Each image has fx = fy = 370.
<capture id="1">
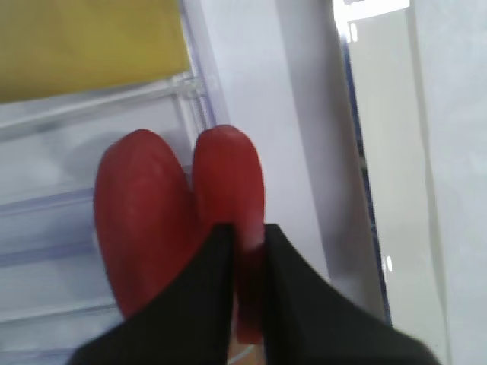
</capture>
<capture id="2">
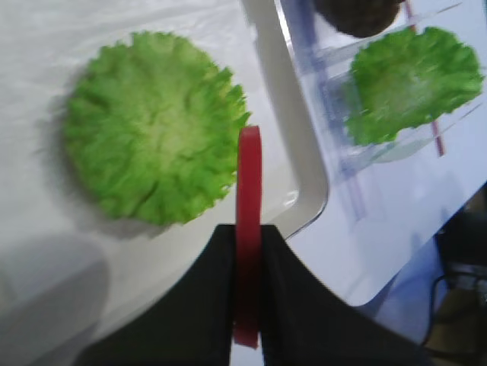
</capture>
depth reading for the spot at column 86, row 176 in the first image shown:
7.6in
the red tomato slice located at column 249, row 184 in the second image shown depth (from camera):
4.0in
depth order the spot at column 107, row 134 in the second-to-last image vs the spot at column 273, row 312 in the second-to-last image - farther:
The spot at column 107, row 134 in the second-to-last image
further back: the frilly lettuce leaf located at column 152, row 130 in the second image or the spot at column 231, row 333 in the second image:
The frilly lettuce leaf located at column 152, row 130 in the second image
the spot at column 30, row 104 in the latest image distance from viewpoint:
8.1in
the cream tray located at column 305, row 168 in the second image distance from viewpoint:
12.2in
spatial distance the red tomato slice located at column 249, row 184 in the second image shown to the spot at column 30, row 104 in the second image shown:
6.4in
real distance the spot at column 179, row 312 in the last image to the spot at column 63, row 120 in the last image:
7.1in
